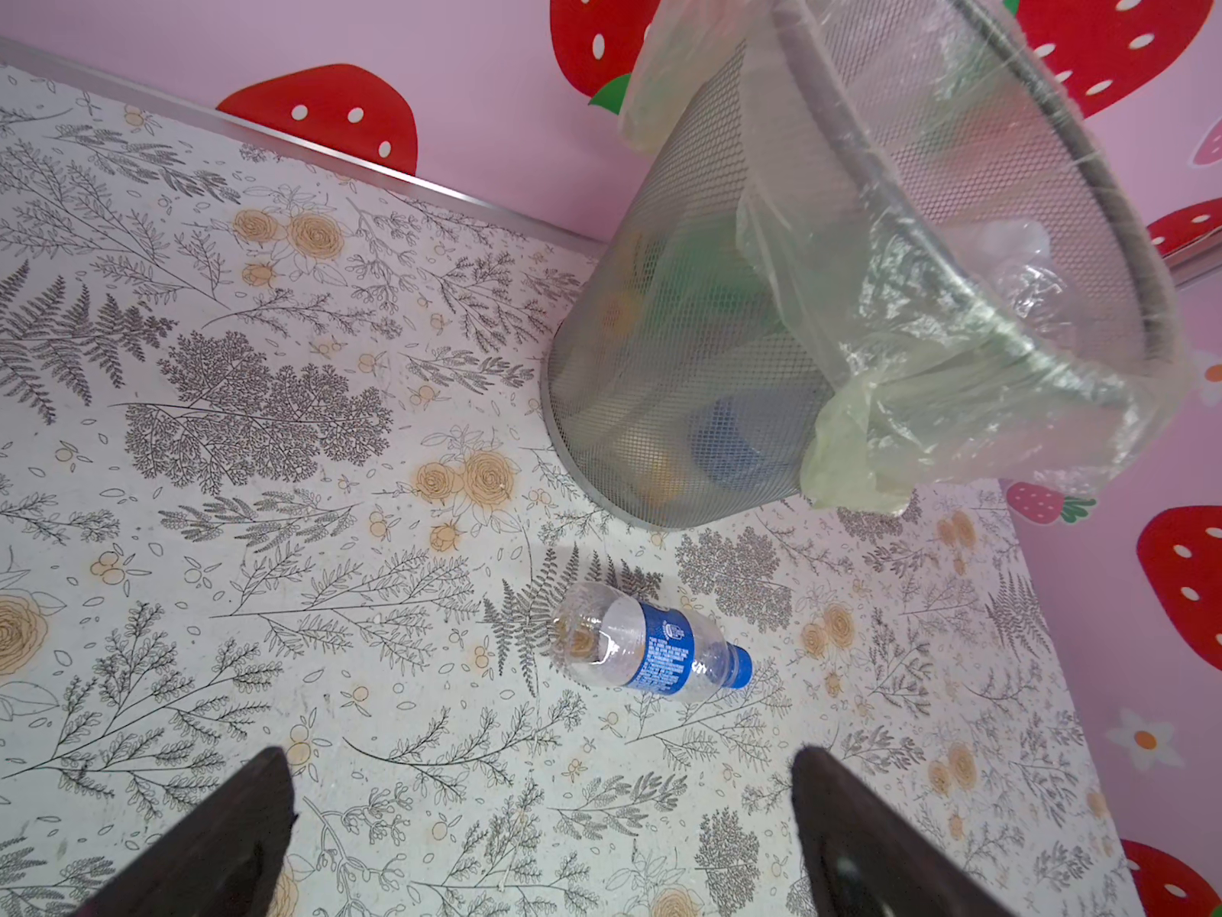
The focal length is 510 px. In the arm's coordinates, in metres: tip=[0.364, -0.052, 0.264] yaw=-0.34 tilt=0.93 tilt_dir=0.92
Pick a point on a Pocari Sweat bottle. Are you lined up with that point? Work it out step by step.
Pocari Sweat bottle: pixel (626, 644)
Where the gripper would land, going straight down: (383, 739)
Offset right in the image ≈ 0.138 m
Offset up in the image ≈ 0.049 m
Image right, in the arm's axes = (cos(yaw), sin(yaw)) = (cos(-0.34), sin(-0.34)) = (0.943, -0.333)
Image up, in the arm's axes = (-sin(yaw), cos(yaw)) = (0.333, 0.943)
Move = offset right × image right + offset up × image up = 0.138 × (0.943, -0.333) + 0.049 × (0.333, 0.943) = (0.146, 0.000) m
New position = tip + move = (0.364, -0.052) + (0.146, 0.000) = (0.510, -0.052) m
Length of the move = √(0.146² + 0.000²) = 0.146 m
Lined up (within 0.02 m)? 0.146 ≥ 0.02, so no
